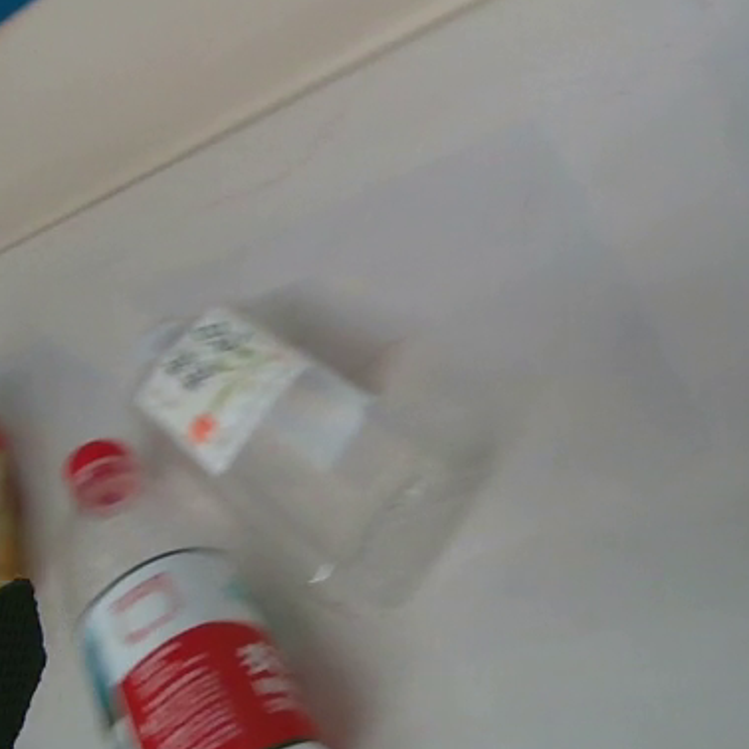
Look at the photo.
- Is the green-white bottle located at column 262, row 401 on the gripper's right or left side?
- Left
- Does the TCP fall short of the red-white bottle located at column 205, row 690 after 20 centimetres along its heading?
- No
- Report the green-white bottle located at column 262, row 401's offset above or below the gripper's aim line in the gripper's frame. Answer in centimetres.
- Down by 8.7 centimetres
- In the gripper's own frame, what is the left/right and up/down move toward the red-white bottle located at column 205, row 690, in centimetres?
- Left by 6.7 centimetres, then down by 13.9 centimetres
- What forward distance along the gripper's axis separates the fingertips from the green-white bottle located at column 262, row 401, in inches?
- 7.7 inches
